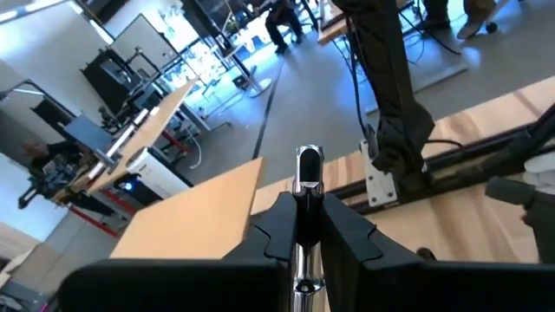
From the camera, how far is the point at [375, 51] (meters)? 0.33 metres.
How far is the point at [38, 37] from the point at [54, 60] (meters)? 0.32 metres.
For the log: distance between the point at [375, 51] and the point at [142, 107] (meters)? 4.22 metres.
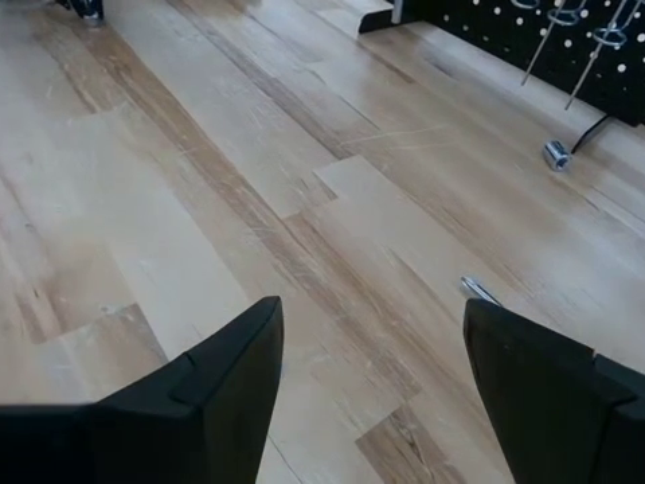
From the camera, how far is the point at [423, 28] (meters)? 0.52 metres.
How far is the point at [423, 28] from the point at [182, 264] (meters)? 0.44 metres.
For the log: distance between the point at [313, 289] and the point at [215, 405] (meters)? 0.17 metres.
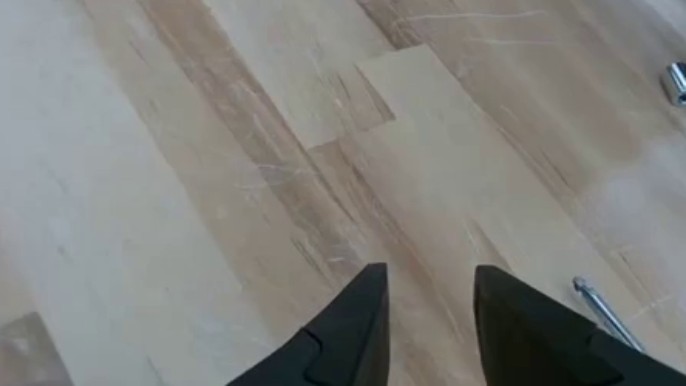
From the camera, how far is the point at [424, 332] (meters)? 0.16 metres.
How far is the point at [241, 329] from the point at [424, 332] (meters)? 0.06 metres.
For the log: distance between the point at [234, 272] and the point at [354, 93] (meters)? 0.09 metres.
